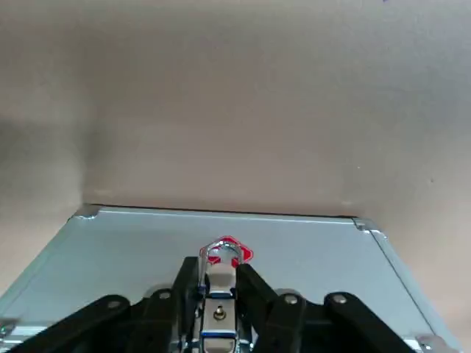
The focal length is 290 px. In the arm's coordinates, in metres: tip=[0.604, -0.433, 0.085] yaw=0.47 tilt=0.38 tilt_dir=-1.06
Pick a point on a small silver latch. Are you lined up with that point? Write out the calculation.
Small silver latch: at (219, 290)
Going straight down, the gripper lands at: (221, 273)
Offset right in the image ≈ 0.000 m
Offset up in the image ≈ -0.003 m
Image right, in the arm's axes = (cos(yaw), sin(yaw)) = (cos(0.47), sin(0.47)) = (0.892, 0.453)
Image up, in the arm's axes = (-sin(yaw), cos(yaw)) = (-0.453, 0.892)
Move = offset right × image right + offset up × image up = 0.000 × (0.892, 0.453) + (-0.003) × (-0.453, 0.892) = (0.001, -0.003) m
New position = tip + move = (0.604, -0.433) + (0.001, -0.003) = (0.605, -0.436) m
Length of the move = √(0.001² + (-0.003)²) = 0.003 m
Lined up (within 0.02 m)? 0.003 < 0.02, so yes
